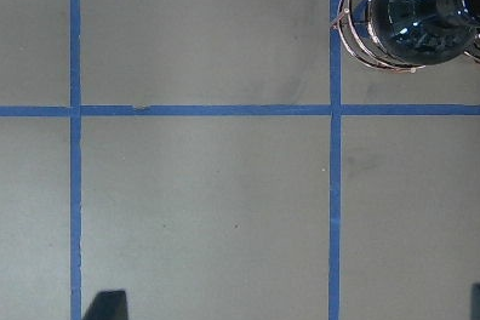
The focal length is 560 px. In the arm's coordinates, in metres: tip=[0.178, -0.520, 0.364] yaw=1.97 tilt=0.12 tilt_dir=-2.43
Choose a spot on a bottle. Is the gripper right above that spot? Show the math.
Bottle: at (427, 7)
Going straight down, the gripper lands at: (283, 165)
Offset right in the picture ≈ 0.083 m
Offset up in the picture ≈ 0.110 m
Picture right, in the arm's axes = (cos(yaw), sin(yaw)) = (cos(1.97), sin(1.97)) = (-0.389, 0.921)
Picture up, in the arm's axes = (-sin(yaw), cos(yaw)) = (-0.921, -0.389)
Move = offset right × picture right + offset up × picture up = 0.083 × (-0.389, 0.921) + 0.110 × (-0.921, -0.389) = (-0.134, 0.034) m
Goal = tip + move = (0.178, -0.520) + (-0.134, 0.034) = (0.044, -0.486) m
Length of the move = √((-0.134)² + 0.034²) = 0.138 m
Lined up (within 0.02 m)? 0.138 ≥ 0.02, so no
